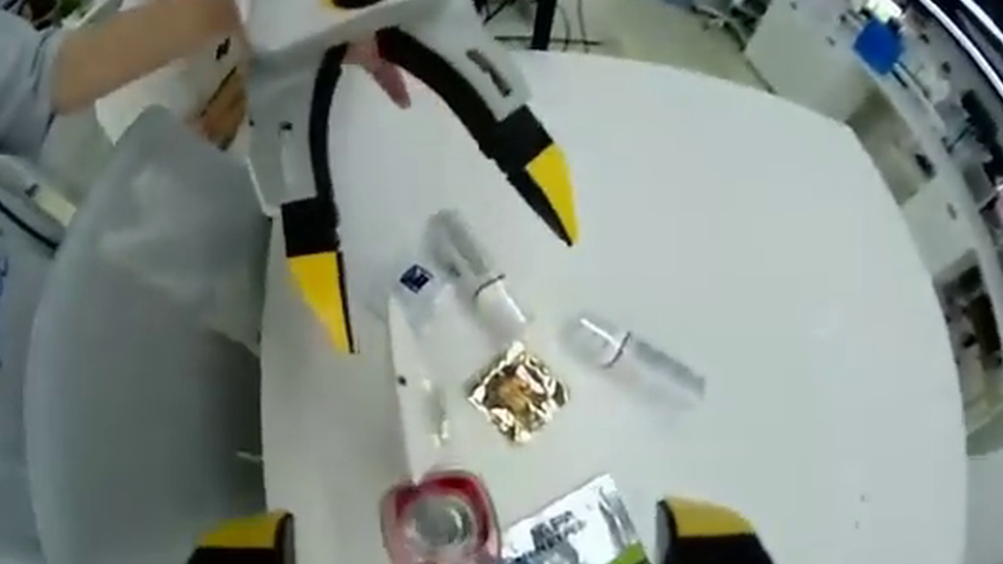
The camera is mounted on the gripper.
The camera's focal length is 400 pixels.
The span of the gold packet from edge to edge is 6.0 centimeters.
The depth of the gold packet is 29.9 centimeters.
